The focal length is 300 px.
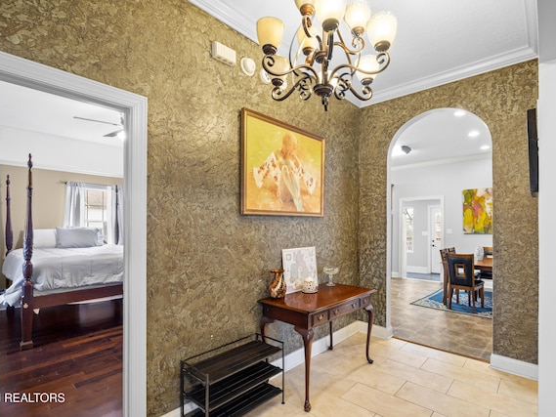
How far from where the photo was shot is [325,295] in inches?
106

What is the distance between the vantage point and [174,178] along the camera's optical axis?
2.00 metres

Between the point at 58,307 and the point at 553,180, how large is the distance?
619cm

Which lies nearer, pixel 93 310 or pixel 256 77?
pixel 256 77

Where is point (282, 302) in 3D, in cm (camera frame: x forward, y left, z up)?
(245, -4, -77)

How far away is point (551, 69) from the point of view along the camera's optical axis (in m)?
1.43

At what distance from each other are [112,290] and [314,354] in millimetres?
3040

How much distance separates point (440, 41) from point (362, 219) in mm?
2034

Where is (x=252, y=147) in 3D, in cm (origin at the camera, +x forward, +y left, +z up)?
(247, 20, 50)

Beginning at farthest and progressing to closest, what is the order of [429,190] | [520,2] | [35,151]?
[429,190], [35,151], [520,2]

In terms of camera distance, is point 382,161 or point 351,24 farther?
point 382,161

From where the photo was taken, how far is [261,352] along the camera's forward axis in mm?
2219

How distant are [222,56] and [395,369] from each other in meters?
3.07

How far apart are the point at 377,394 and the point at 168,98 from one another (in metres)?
2.69

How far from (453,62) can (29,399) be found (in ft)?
15.4

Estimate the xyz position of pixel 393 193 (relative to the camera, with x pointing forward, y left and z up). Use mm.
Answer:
(8441, -3295, 417)

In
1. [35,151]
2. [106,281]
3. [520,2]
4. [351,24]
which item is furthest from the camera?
[35,151]

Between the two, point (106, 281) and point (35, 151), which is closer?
point (106, 281)

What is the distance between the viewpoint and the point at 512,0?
6.89 ft

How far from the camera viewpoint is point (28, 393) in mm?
2459

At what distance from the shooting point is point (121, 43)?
1.77m

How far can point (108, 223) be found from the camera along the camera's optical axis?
7.06 metres

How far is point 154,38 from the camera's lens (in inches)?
75.3
